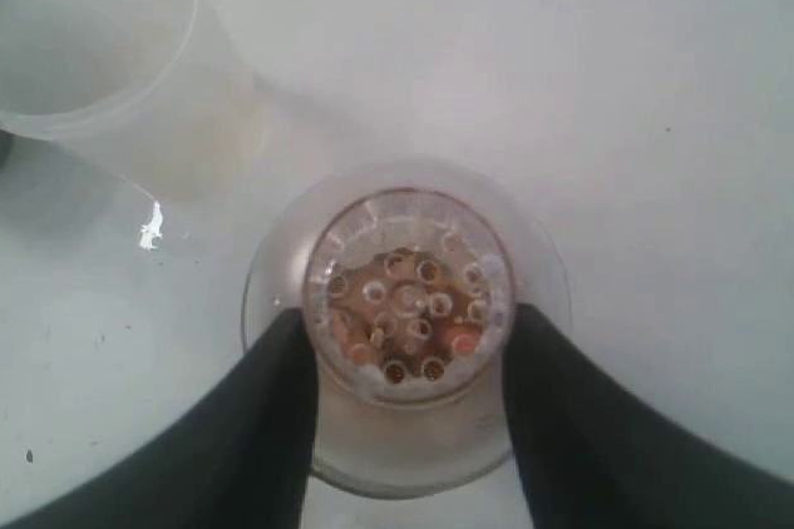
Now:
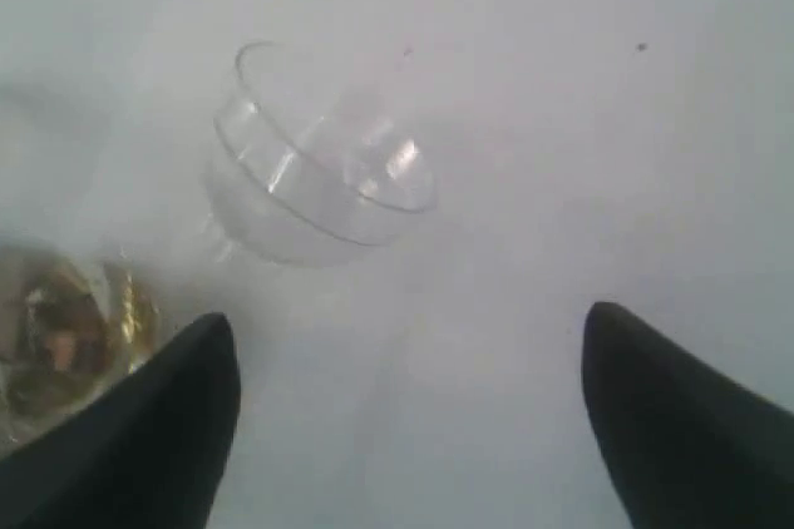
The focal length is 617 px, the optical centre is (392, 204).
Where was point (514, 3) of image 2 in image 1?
[748, 110]
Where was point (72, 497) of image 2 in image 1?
on the gripper
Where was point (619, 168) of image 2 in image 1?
out of view
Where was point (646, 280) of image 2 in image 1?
out of view
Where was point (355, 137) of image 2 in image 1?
[617, 197]
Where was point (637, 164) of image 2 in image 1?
out of view
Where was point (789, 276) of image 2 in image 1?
out of view
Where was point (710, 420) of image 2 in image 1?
on the gripper
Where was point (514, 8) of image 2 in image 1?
[748, 114]
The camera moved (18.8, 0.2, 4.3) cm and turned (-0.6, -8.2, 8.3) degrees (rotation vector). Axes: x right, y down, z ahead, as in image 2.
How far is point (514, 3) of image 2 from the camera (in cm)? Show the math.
Match in image 1: (748, 110)
Lens distortion: small
Corrected for the turn = (748, 110) rotated by (0.6, 8.2, -8.3) degrees = (857, 31)
Disparity in x = 857 - 514 = 343 px
Pixels from centre = 857 - 392 = 465 px
Depth = (focal length * move right - pixels from centre * move ahead) / disparity = (617 * 18.8 - 465 * 4.3) / 343 = (11599.6 - 1999.5) / 343 = 9600.1 / 343 = 28.0 cm
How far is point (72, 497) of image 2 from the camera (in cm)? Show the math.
Match in image 1: it moves with the camera, so can't triangulate
Estimated depth: about 6.5 cm
